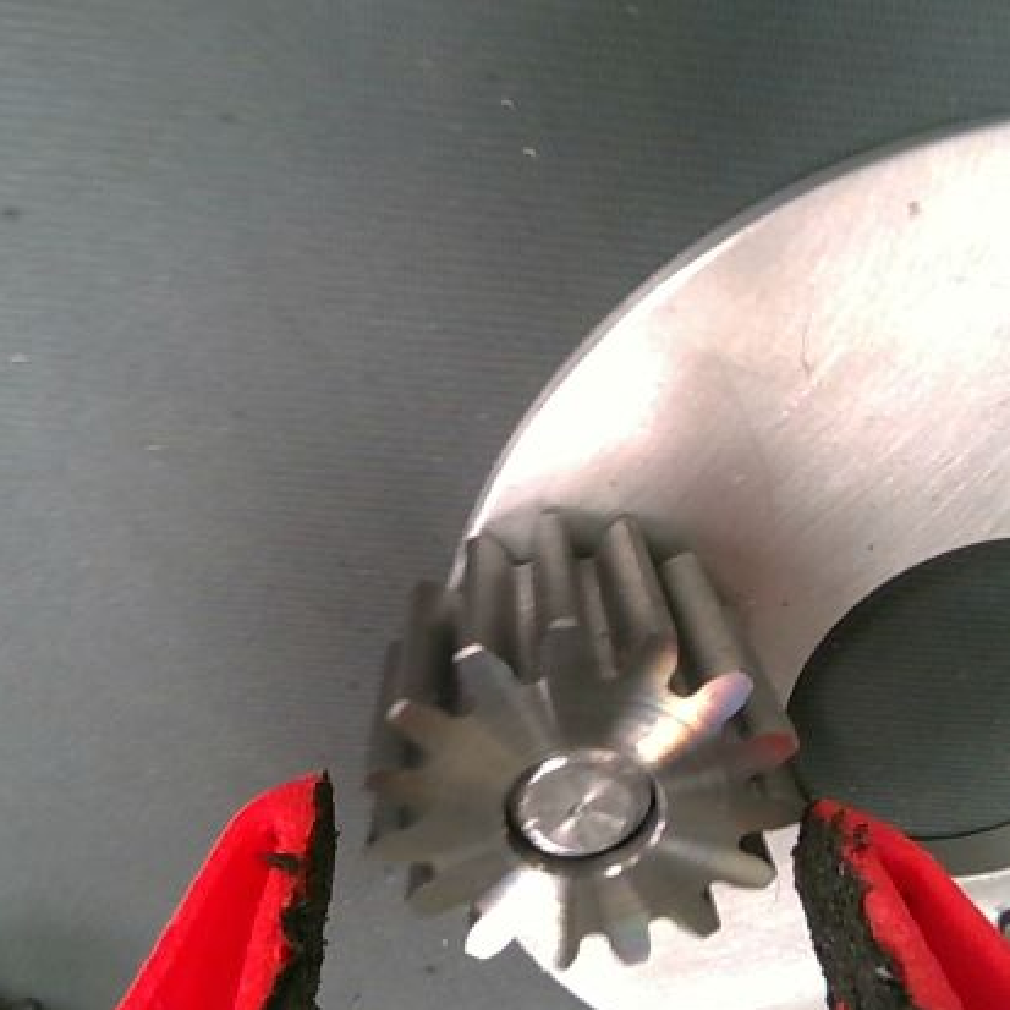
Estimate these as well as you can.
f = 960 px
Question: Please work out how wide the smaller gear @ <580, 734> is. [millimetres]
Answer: Maybe 41 millimetres.

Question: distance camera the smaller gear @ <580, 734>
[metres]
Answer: Roughly 0.087 metres.

